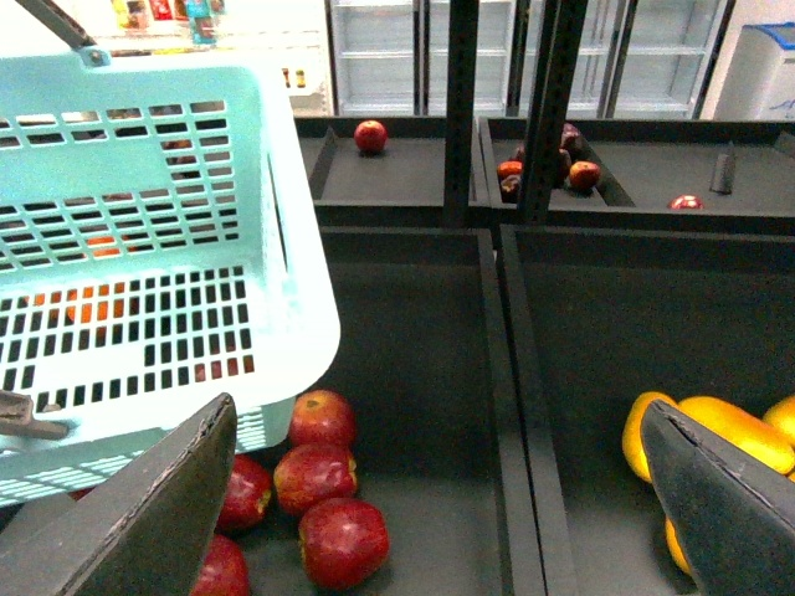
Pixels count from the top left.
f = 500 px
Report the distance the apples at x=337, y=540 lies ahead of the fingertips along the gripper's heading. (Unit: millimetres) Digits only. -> 194
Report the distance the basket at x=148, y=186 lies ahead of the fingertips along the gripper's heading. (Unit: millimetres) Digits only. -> 323
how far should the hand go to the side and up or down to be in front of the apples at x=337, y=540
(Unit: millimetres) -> 62 left and 327 down
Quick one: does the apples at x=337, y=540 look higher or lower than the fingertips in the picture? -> lower
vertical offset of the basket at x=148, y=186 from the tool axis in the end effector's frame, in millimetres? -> 50 down
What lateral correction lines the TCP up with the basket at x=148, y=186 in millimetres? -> 215 left
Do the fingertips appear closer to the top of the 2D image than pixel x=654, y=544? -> yes
